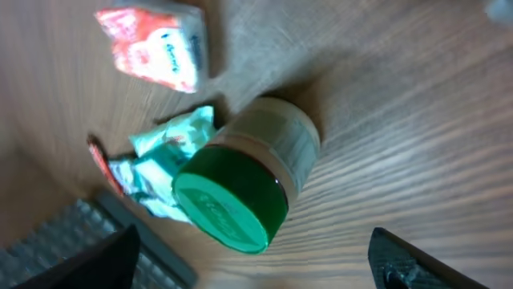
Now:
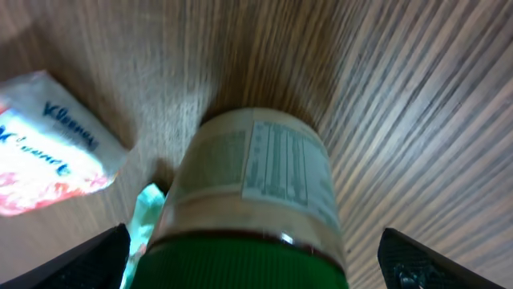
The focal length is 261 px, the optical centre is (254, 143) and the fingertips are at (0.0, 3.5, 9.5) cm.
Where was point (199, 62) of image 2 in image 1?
[288, 66]
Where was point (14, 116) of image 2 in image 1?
[180, 33]
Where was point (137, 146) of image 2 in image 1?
[216, 80]
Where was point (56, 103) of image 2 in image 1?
[197, 35]
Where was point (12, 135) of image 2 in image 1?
[168, 39]
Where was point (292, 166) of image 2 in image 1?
[298, 152]
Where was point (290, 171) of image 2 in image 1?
[296, 154]
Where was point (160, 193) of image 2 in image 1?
[212, 114]
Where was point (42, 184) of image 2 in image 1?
[158, 70]
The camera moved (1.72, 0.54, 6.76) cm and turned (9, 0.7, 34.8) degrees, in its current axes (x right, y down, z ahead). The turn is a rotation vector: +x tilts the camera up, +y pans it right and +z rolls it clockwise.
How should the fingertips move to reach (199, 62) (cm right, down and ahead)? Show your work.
In image 1: (288, 66)
Lens distortion: small
Corrected for the turn = (288, 66) rotated by (-9, -0.7, -34.8) degrees = (247, 102)
Disparity in x = 247 − 199 = 48 px
Pixels from centre = 247 − 254 = -7 px
Depth = (focal length × move right − pixels from centre × move ahead) ÷ disparity = (261 × 1.72 − (-7) × 6.76) ÷ 48 = (448.92 − (-47.32)) ÷ 48 = 496.24 ÷ 48 = 10.3 cm
Right of the camera = (x − centre x) × depth ÷ focal length = (199 − 254) × 10.3 ÷ 261 = -2.2 cm
Down from the camera = (y − centre y) × depth ÷ focal length = (62 − 143) × 10.3 ÷ 261 = -3.2 cm
Offset = (right, down, depth) − fingertips = (-2.2, -3.2, 10.3) − (0.0, 3.5, 9.5) = (-2.2, -6.7, 0.8) cm
Would closing now pinch that exact spot? no
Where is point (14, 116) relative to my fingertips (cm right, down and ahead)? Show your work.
In image 1: (180, 33)
Lens distortion: small
Corrected for the turn = (180, 33) rotated by (-9, -0.7, -34.8) degrees = (143, 135)
Disparity in x = 143 − 14 = 129 px
Pixels from centre = 143 − 254 = -111 px
Depth = (focal length × move right − pixels from centre × move ahead) ÷ disparity = (261 × 1.72 − (-111) × 6.76) ÷ 129 = (448.92 − (-750.36)) ÷ 129 = 1199.28 ÷ 129 = 9.3 cm
Right of the camera ≈ -8.7 cm
Down from the camera ≈ -1.0 cm
Offset = (right, down, depth) − fingertips = (-8.7, -1.0, 9.3) − (0.0, 3.5, 9.5) = (-8.7, -4.5, -0.2) cm
Would closing now pinch that exact spot? no
